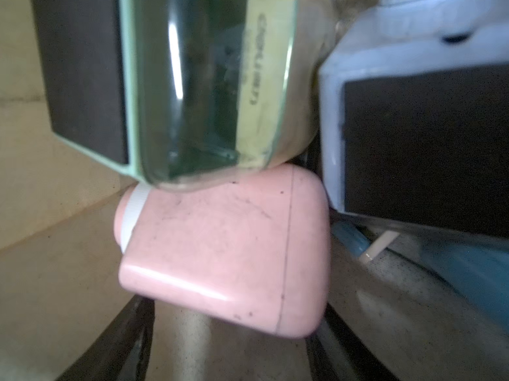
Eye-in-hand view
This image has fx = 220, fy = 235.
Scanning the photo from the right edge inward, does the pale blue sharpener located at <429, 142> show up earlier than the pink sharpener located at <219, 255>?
yes
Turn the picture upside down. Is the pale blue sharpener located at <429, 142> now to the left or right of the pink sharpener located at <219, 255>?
left
